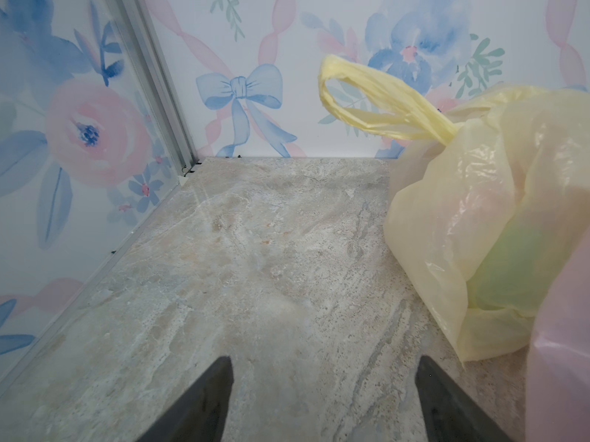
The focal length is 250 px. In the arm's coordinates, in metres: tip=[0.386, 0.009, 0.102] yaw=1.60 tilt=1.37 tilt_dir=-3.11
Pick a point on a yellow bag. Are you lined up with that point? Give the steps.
Yellow bag: pixel (474, 199)
Going straight down, the gripper lands at: (330, 435)
Offset right in the image ≈ 0.087 m
Offset up in the image ≈ 0.078 m
Image right, in the arm's axes = (cos(yaw), sin(yaw)) = (cos(1.60), sin(1.60)) = (-0.029, 1.000)
Image up, in the arm's axes = (-sin(yaw), cos(yaw)) = (-1.000, -0.029)
Move = offset right * image right + offset up * image up = 0.087 * (-0.029, 1.000) + 0.078 * (-1.000, -0.029) = (-0.081, 0.085) m
Goal = tip + move = (0.386, 0.009) + (-0.081, 0.085) = (0.305, 0.094) m
Distance to move = sqrt((-0.081)^2 + 0.085^2) = 0.117 m
Lined up (within 0.02 m)? 0.117 >= 0.02, so no
